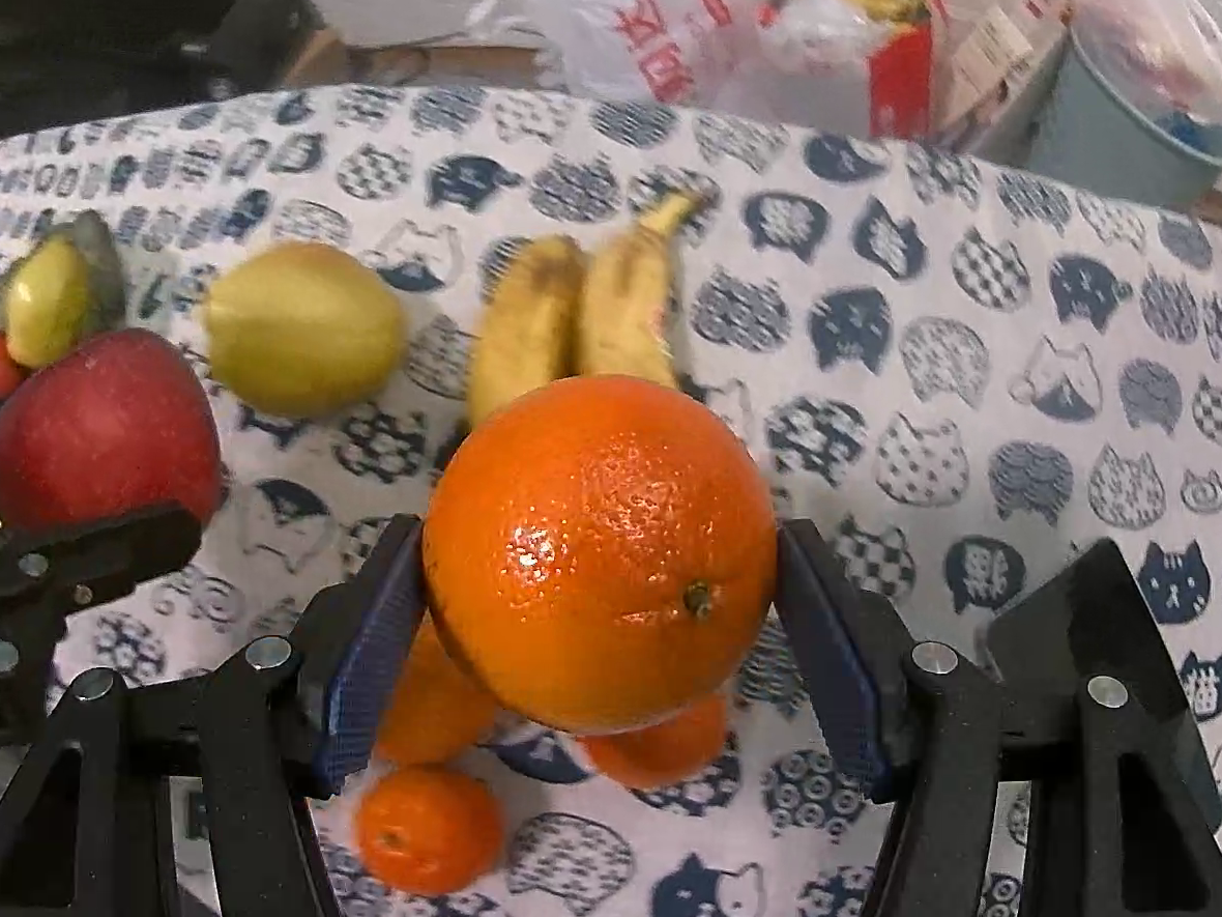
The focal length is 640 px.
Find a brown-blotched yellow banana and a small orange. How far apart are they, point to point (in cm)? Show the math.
Brown-blotched yellow banana: pixel (525, 341), depth ≈ 23.2 cm
Small orange: pixel (428, 828), depth ≈ 14.5 cm
Difference across the image ≈ 14.4 cm
Depth difference = 23.2 - 14.5 = 8.7 cm
Straight-line distance = √(difference across the image² + depth difference²) = √(14.4² + 8.7²) = 16.8 cm
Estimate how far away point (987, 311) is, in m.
0.239
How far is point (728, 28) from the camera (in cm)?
62.8
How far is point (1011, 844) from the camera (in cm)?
14.9
